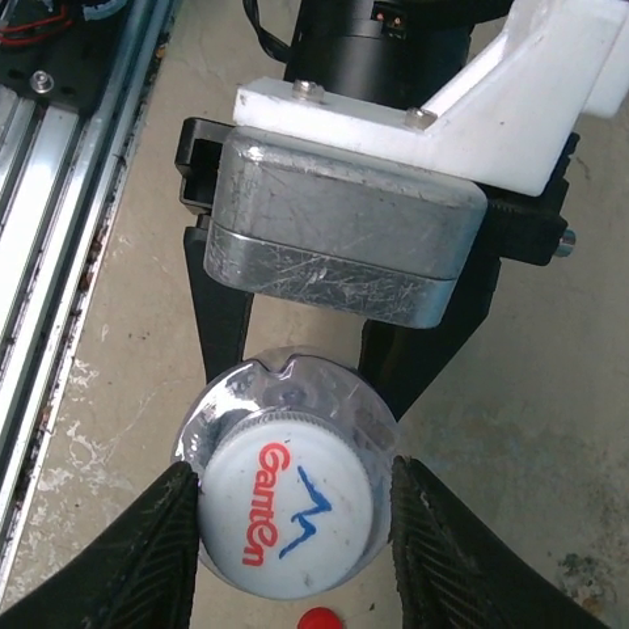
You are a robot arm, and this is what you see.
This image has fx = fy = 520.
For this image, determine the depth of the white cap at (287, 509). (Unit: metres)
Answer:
The white cap at (287, 509) sits about 0.088m away.
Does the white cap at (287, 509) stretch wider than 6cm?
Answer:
nope
